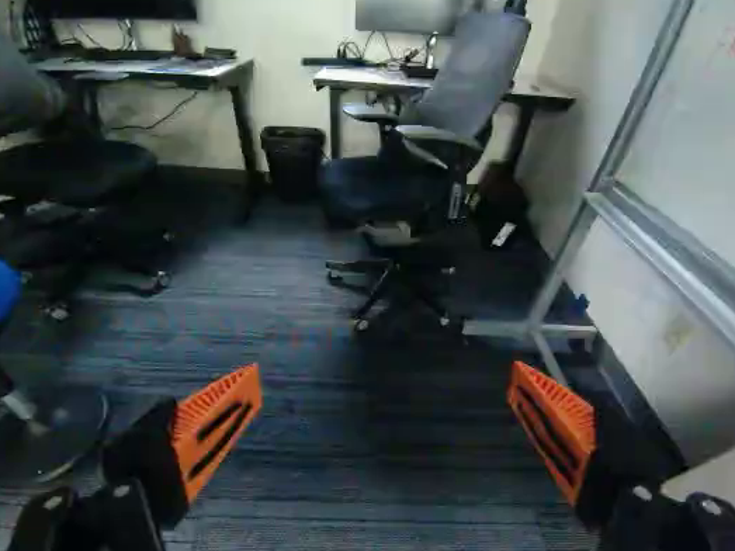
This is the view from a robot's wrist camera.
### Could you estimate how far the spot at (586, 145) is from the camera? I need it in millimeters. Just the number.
1511

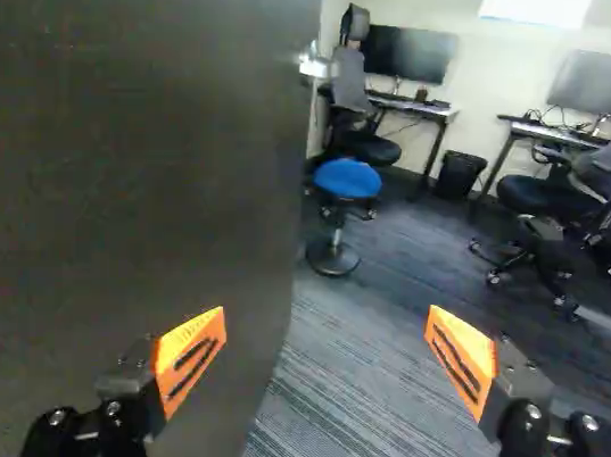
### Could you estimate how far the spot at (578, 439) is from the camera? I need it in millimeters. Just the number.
83

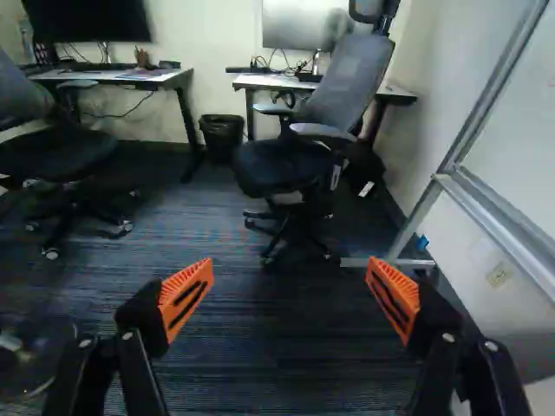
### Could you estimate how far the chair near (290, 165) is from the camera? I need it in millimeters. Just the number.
991

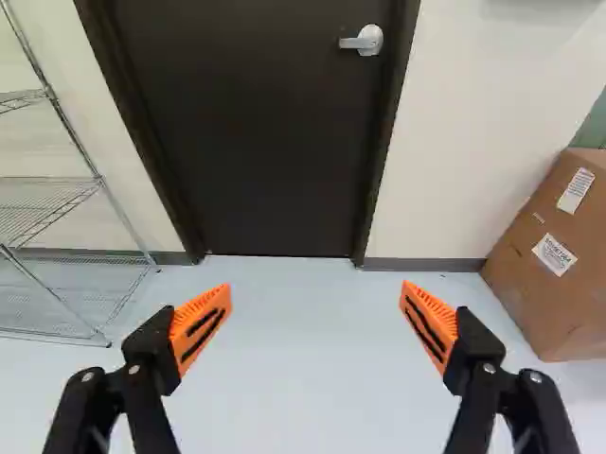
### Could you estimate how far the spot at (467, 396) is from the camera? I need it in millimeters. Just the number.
92

